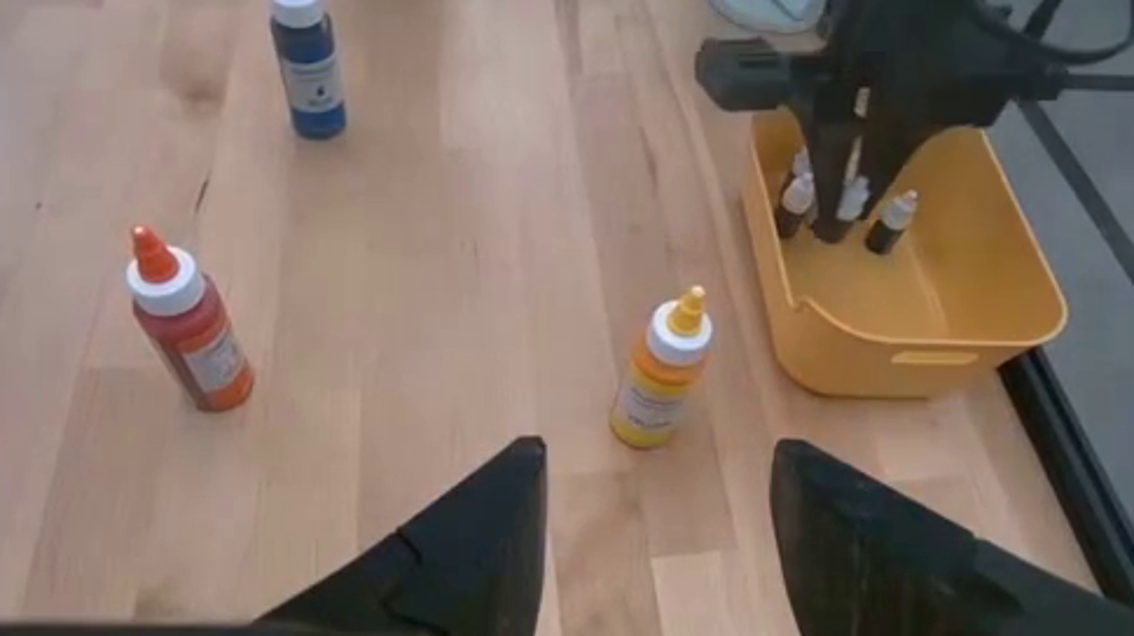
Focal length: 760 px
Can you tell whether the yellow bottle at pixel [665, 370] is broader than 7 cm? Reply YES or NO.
NO
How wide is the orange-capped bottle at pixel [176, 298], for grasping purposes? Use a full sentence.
Width-wise, the orange-capped bottle at pixel [176, 298] comes in at 3.3 cm.
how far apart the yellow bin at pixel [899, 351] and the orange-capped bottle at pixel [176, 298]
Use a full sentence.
Between the yellow bin at pixel [899, 351] and the orange-capped bottle at pixel [176, 298], the distance is 33.8 cm.
